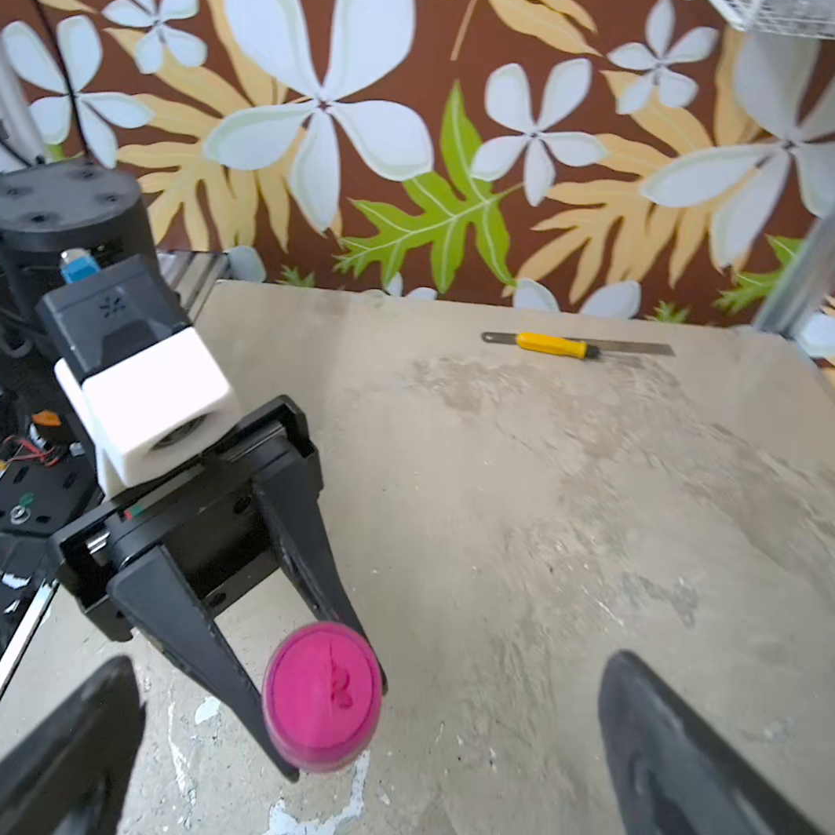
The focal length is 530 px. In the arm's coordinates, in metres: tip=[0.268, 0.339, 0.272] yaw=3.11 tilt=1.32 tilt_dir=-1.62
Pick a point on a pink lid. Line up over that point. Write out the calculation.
Pink lid: at (320, 695)
Spot straight below the gripper: below the picture
Error right in the picture ≈ -0.009 m
Error up in the picture ≈ 0.018 m
Picture right, in the arm's axes = (cos(yaw), sin(yaw)) = (cos(3.11), sin(3.11)) = (-1.000, 0.032)
Picture up, in the arm's axes = (-sin(yaw), cos(yaw)) = (-0.032, -1.000)
Move = error right × picture right + error up × picture up = -0.009 × (-1.000, 0.032) + 0.018 × (-0.032, -1.000) = (0.008, -0.018) m
Goal = tip + move = (0.268, 0.339) + (0.008, -0.018) = (0.276, 0.321) m
Length of the move = √(0.008² + (-0.018)²) = 0.01970 m
Already lined up (within 0.02 m)? 0.01970 < 0.02, so yes
